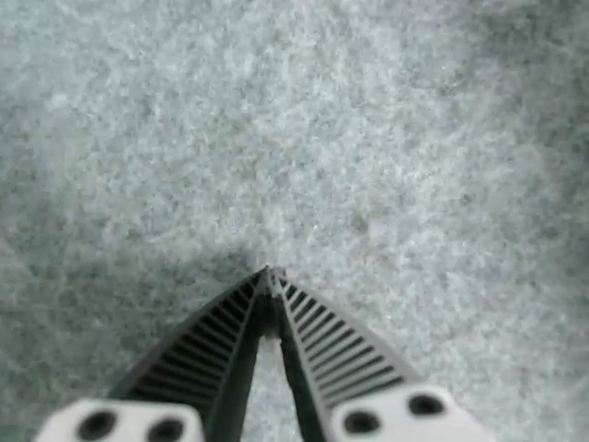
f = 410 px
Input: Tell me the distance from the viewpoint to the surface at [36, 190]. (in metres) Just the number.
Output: 0.145
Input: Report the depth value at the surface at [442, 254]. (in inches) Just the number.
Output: 5.5
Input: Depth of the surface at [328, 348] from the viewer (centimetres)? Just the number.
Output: 9.3
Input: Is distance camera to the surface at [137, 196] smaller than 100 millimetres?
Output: no
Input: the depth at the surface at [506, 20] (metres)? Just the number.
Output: 0.147
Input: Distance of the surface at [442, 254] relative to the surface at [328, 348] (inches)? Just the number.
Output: 2.6
